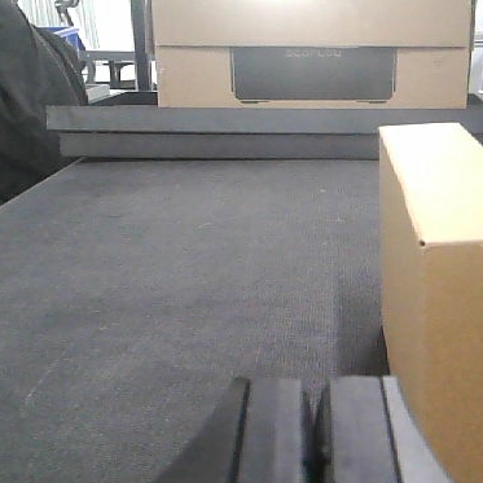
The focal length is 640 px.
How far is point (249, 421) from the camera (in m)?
0.095
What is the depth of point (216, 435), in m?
0.093
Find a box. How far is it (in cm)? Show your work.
Position in the image: (378, 35)
Endpoints: (153, 31), (469, 31)
Size in the image = 469 - 153 = 316 px
Actual size ≈ 46.0 cm
Distance from the camera = focal length * actual size / size in the image = 640 * 46.0 / 316 = 93.2 cm
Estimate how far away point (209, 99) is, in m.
0.952
